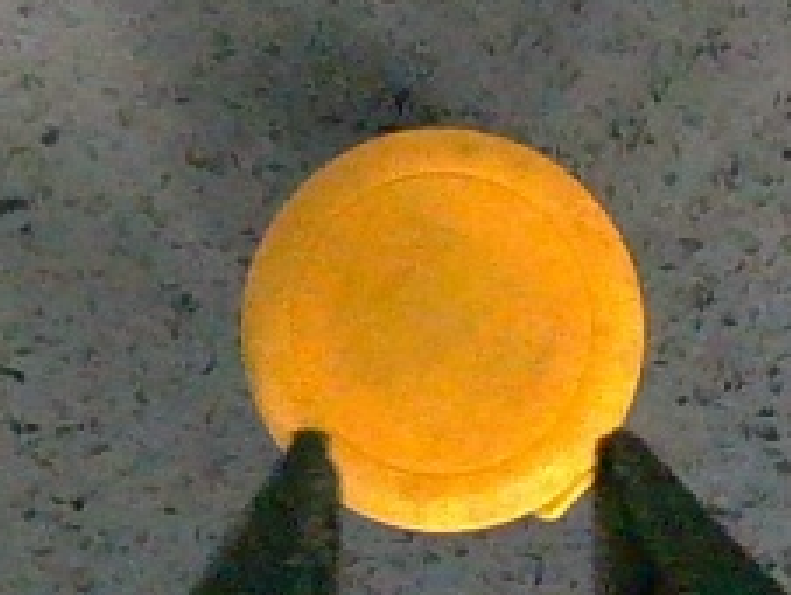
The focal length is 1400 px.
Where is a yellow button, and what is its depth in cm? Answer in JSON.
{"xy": [446, 302], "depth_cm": 12.3}
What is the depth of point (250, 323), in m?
0.13
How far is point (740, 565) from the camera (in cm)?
8.4
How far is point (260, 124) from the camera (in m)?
0.20
